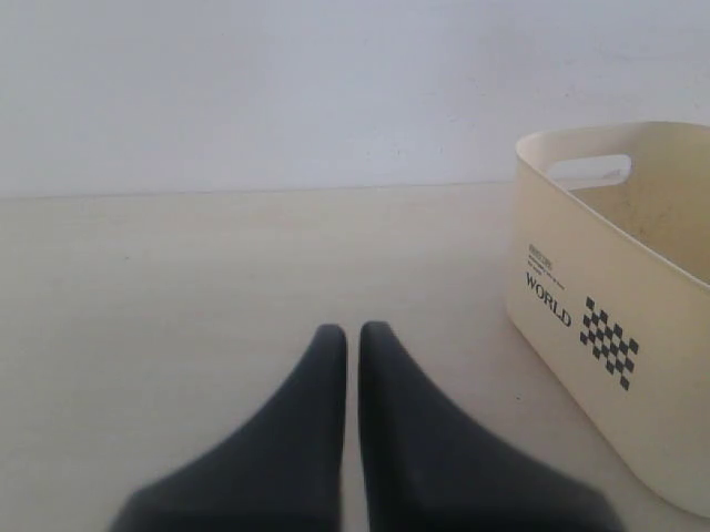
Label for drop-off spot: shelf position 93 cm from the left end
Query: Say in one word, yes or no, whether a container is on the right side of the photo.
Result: Yes
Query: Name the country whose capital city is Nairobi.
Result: Nairobi is the capital of Kenya.
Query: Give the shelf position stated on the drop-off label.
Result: The label gives the shelf position as 93 cm from the left end.
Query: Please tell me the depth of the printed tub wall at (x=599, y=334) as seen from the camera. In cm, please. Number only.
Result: 32.4
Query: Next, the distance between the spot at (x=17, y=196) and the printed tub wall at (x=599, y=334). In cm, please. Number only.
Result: 68.7
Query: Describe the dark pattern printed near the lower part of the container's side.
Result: A checkerboard pattern
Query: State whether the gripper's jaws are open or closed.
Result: Nearly closed
